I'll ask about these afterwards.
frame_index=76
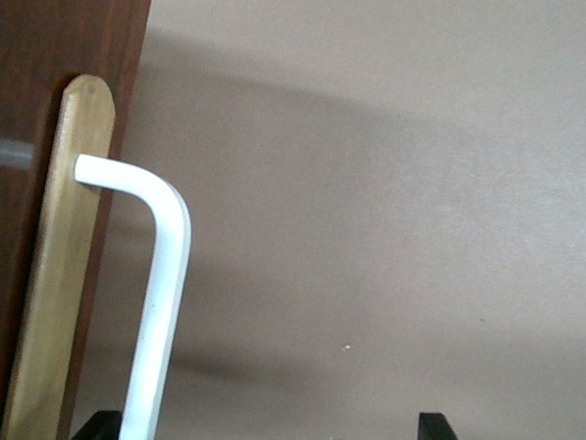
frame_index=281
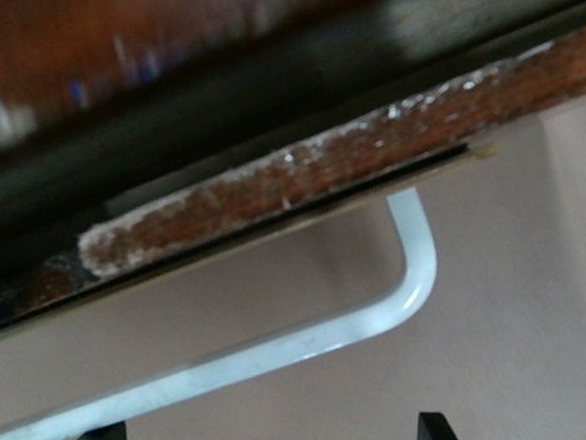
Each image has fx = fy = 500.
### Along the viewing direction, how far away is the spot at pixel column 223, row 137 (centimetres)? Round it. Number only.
19

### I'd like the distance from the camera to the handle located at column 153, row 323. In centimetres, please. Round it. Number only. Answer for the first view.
13

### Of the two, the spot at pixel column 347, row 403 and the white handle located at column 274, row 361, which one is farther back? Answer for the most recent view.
spot at pixel column 347, row 403

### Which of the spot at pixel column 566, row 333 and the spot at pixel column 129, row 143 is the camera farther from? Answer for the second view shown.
spot at pixel column 566, row 333

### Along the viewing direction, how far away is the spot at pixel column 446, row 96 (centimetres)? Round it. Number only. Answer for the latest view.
10

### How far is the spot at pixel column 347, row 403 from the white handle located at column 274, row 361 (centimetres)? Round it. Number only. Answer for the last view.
15

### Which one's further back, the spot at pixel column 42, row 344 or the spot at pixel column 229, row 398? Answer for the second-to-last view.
spot at pixel column 229, row 398

